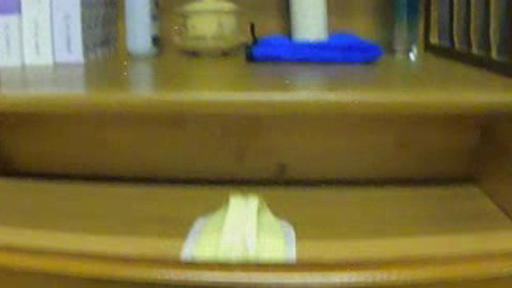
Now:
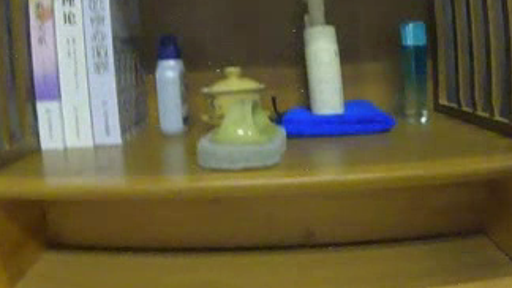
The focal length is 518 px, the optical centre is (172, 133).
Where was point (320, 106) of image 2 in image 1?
[301, 32]
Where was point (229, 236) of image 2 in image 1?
[194, 167]
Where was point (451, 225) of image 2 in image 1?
[438, 169]
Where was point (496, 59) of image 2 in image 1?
out of view
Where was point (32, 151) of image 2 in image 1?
out of view
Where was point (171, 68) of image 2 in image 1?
out of view
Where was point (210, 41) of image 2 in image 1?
out of view
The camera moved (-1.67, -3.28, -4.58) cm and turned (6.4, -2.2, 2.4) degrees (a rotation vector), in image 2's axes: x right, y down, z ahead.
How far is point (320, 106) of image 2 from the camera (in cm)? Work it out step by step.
In image 1: (301, 32)
Lens distortion: too large to triangulate
Depth ≈ 63.1 cm
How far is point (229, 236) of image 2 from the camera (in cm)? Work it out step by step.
In image 1: (194, 167)
Lens distortion: too large to triangulate
Depth ≈ 51.3 cm
